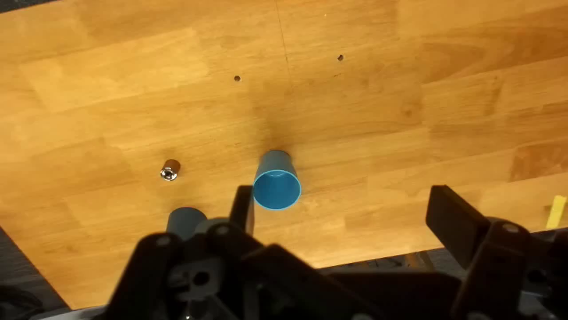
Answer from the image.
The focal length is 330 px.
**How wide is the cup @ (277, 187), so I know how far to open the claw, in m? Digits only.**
0.074

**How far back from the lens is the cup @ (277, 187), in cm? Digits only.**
56.0

